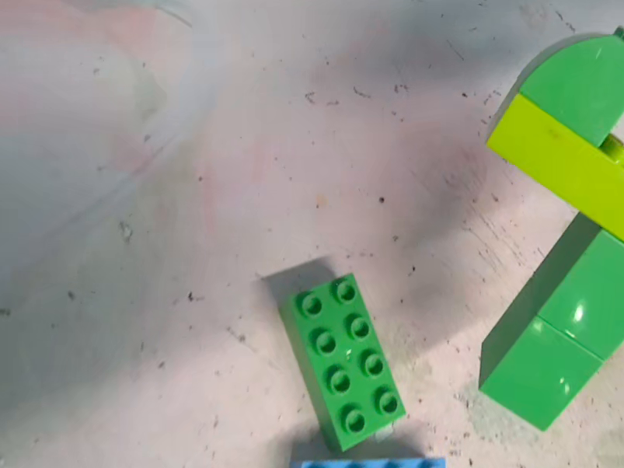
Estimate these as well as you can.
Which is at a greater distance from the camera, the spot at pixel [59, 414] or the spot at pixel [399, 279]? The spot at pixel [399, 279].
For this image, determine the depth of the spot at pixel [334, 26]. 30 cm.
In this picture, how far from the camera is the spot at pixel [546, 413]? 20 cm.
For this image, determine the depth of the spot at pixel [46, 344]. 23 cm.
